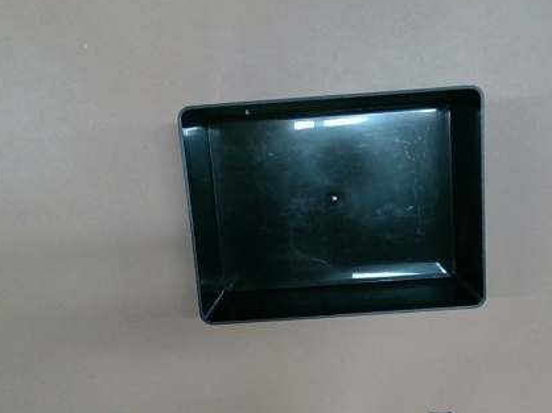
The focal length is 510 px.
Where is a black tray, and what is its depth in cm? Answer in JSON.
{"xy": [337, 206], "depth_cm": 64.8}
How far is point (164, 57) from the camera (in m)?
0.615
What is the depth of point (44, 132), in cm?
63.6
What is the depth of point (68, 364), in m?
0.696
